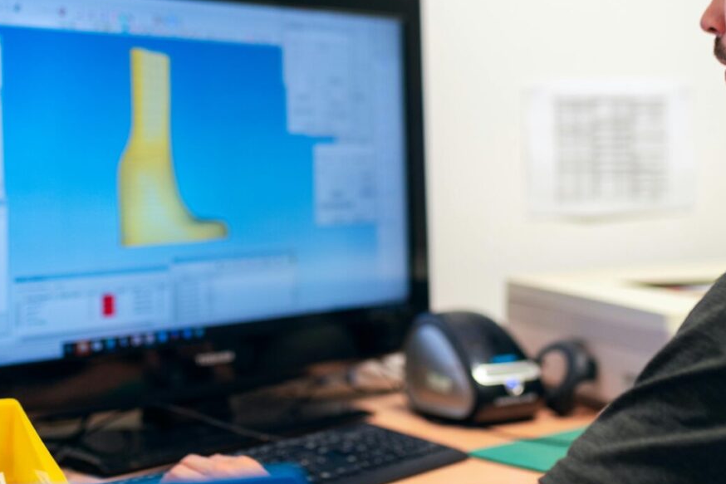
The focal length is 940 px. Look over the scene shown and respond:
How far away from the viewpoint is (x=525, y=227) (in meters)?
1.61

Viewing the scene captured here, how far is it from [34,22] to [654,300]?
0.81 m

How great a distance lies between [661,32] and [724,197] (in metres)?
0.33

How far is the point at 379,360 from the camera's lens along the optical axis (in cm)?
133

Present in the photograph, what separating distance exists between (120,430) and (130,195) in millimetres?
269

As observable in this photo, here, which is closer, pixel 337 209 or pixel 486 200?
pixel 337 209

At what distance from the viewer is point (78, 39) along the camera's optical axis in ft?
3.11

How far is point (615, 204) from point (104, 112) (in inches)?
39.5

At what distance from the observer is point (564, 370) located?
1.25 meters

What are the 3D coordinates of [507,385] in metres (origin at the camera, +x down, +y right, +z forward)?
(0.17, 0.17, 1.17)

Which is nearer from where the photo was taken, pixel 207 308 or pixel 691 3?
pixel 207 308

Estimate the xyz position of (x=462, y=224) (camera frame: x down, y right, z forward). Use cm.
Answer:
(-3, 16, 155)

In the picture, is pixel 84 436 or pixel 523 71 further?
pixel 523 71

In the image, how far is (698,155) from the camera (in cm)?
176

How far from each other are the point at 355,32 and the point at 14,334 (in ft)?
1.86

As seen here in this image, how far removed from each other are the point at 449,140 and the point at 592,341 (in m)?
0.41

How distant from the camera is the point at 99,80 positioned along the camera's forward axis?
3.16 ft

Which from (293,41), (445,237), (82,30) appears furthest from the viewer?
(445,237)

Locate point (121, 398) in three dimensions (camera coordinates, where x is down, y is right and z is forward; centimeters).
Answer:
(17, -26, 100)

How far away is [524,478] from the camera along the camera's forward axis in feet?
3.21

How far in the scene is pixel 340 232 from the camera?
3.94 feet

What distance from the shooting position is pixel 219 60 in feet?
3.48

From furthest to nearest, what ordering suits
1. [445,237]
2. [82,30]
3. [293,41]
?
[445,237]
[293,41]
[82,30]
